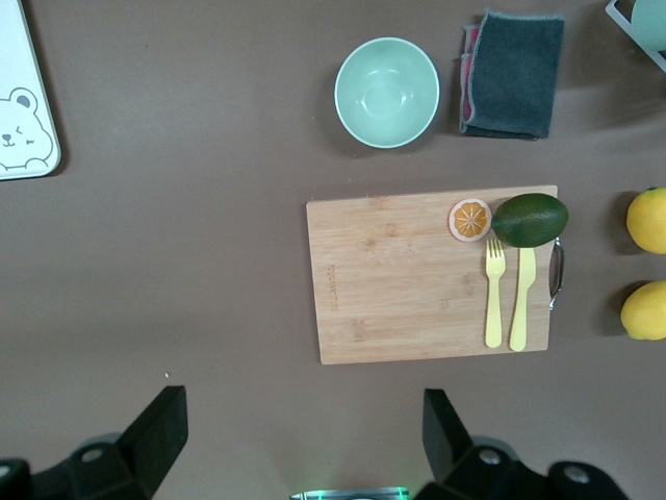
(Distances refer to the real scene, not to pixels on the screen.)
The distance separating the spot at pixel (228, 211) and the spot at pixel (263, 64) is roughly 19.6 cm.
In camera coordinates, the spot at pixel (228, 211) has a depth of 55.1 cm.
The spot at pixel (263, 64) appears at a camera distance of 50.5 cm.
The z-distance from the camera to the spot at pixel (31, 148) is 53.1 cm.
Relative to the camera, the spot at pixel (592, 63) sits at a depth of 49.6 cm.
The distance separating the spot at pixel (66, 279) and the spot at pixel (592, 63) is roughly 76.7 cm.
